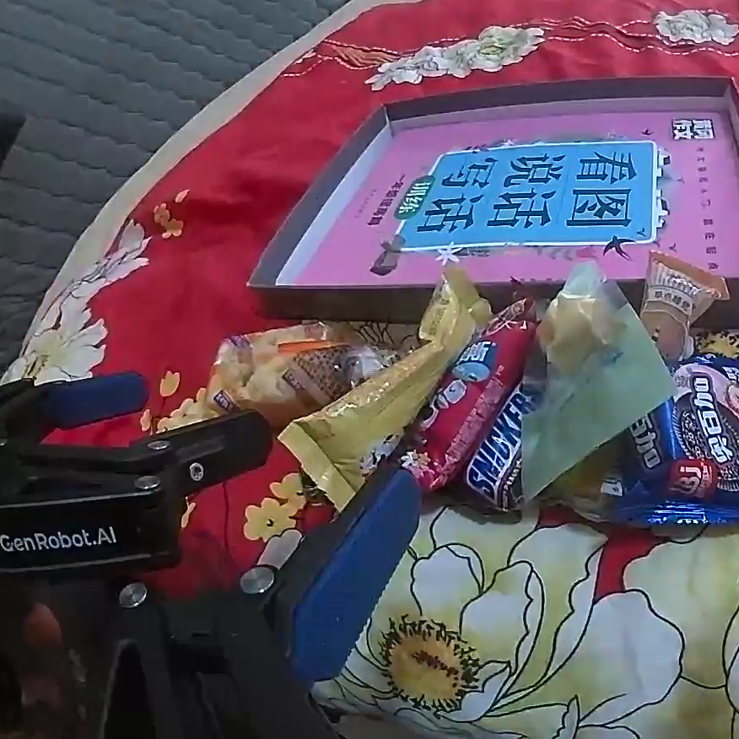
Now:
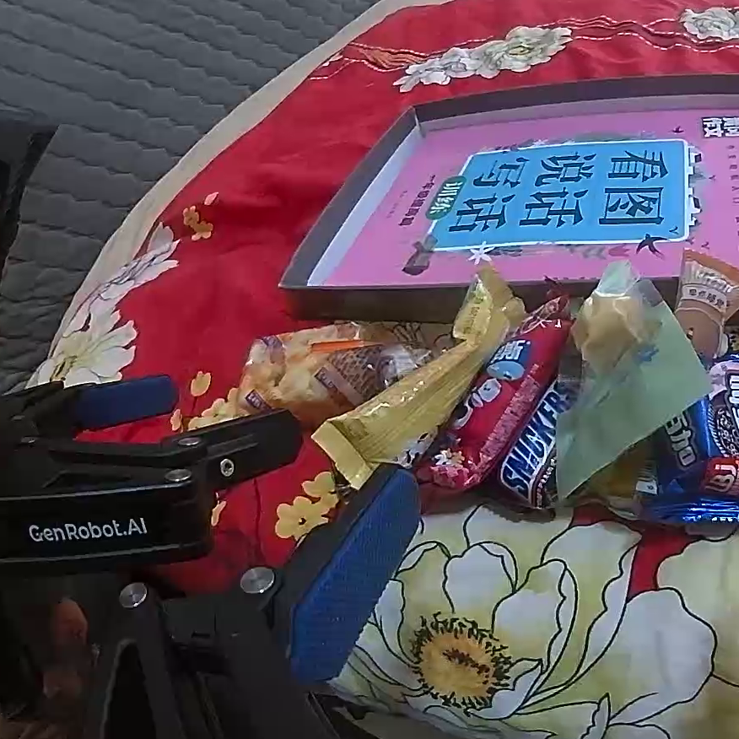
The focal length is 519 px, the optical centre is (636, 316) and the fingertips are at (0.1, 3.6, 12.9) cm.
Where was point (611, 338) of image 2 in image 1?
[576, 340]
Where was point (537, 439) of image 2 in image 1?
[503, 440]
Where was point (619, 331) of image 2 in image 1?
[584, 333]
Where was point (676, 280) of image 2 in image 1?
[642, 282]
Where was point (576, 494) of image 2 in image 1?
[542, 496]
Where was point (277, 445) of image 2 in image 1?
[247, 447]
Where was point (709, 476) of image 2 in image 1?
[674, 478]
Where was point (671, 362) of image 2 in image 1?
[635, 364]
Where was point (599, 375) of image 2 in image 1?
[564, 377]
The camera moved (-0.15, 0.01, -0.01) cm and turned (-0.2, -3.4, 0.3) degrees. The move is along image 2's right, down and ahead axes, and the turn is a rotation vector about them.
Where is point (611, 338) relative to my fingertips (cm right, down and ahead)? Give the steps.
In image 1: (576, 340)
Lens distortion: small
Corrected for the turn = (576, 340) rotated by (0.2, 3.4, -0.3) degrees = (607, 338)
Parallax in x = 607 - 611 = -4 px, too small to triangulate
Estimated depth: about 19.5 cm
Right of the camera = (x - centre x) * depth / focal length = (611 - 636) * 19.5 / 519 = -0.9 cm
Down from the camera = (y - centre y) * depth / focal length = (338 - 316) * 19.5 / 519 = 0.8 cm
From the fingertips = (right, down, depth) - fingertips = (-0.9, 0.8, 19.5) - (0.1, 3.6, 12.9) = (-1.0, -2.8, 6.6) cm
If I closed now, would that point be between the fingertips? no
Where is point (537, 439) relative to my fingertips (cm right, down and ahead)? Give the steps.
In image 1: (503, 440)
Lens distortion: small
Corrected for the turn = (503, 440) rotated by (0.2, 3.4, -0.3) degrees = (536, 437)
Parallax in y = 437 - 439 = -2 px, too small to triangulate
Estimated depth: about 20.5 cm
Right of the camera: about -4.0 cm
Down from the camera: about 5.0 cm
From the fingertips = (right, down, depth) - fingertips = (-4.0, 5.0, 20.5) - (0.1, 3.6, 12.9) = (-4.1, 1.4, 7.6) cm
If I closed now, would that point be between the fingertips? no
